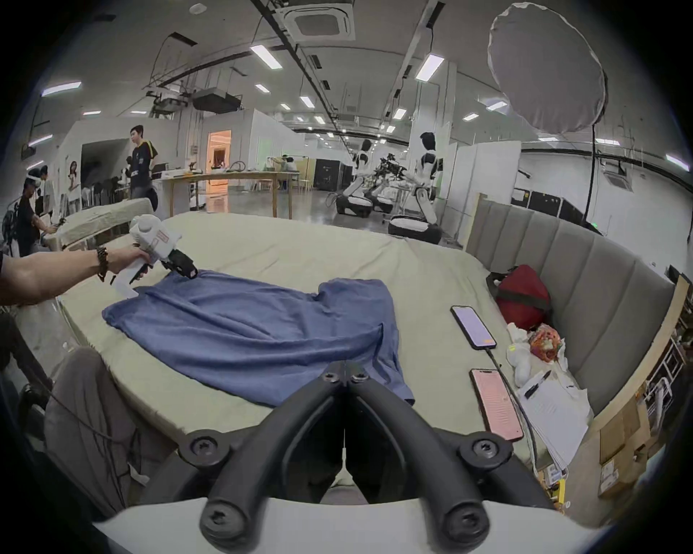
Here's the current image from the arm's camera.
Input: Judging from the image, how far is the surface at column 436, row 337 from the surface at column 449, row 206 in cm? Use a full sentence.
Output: A straight line from the surface at column 436, row 337 to the surface at column 449, row 206 would be 376.9 cm long.
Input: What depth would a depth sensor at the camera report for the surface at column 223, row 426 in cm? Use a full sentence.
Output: The distance from the camera to the surface at column 223, row 426 is 18.5 cm.
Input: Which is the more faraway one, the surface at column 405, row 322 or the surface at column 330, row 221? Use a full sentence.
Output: Comparing the surface at column 330, row 221 and the surface at column 405, row 322, the more distant object is the surface at column 330, row 221.
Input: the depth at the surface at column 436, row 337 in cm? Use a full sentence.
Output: Seen from the camera, the surface at column 436, row 337 lies at a depth of 41.4 cm.
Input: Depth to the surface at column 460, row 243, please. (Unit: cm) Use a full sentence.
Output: Along the camera's viewing axis, the surface at column 460, row 243 is 299.8 cm out.
